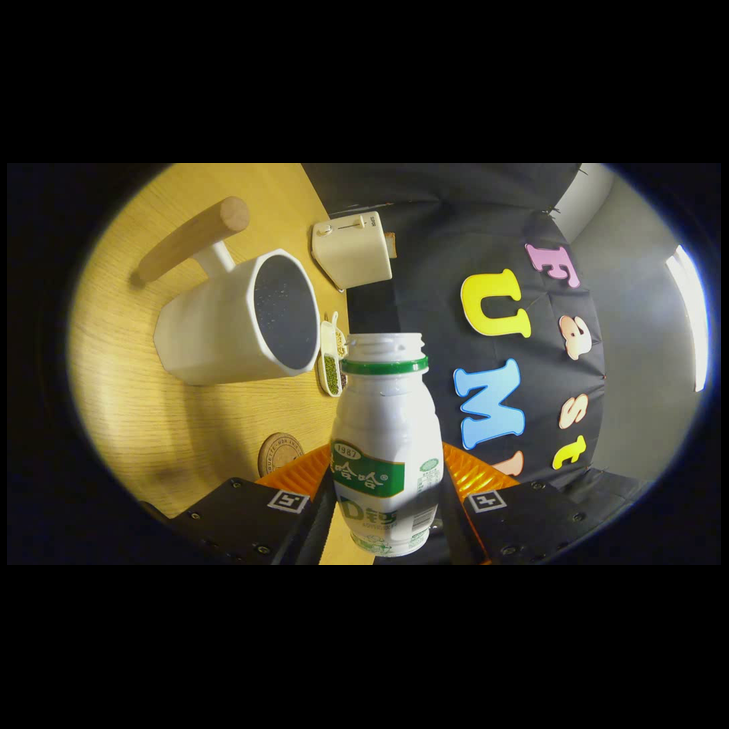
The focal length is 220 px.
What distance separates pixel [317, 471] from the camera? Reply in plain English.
10.4 cm.
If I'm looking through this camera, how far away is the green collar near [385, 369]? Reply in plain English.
The camera is 8.3 cm from the green collar near [385, 369].
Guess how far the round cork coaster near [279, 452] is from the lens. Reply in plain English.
About 20.8 cm from the camera.
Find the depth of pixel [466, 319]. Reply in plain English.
Approximately 67.7 cm.
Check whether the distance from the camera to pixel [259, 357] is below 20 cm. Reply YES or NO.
YES
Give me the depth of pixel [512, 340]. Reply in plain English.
It's about 65.0 cm away.
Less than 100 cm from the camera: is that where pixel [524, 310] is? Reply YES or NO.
YES
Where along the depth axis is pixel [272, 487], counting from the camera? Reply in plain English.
8.3 cm from the camera.
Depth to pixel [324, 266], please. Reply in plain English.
About 42.3 cm.
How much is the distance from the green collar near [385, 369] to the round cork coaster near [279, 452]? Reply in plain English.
It's about 19.4 cm.
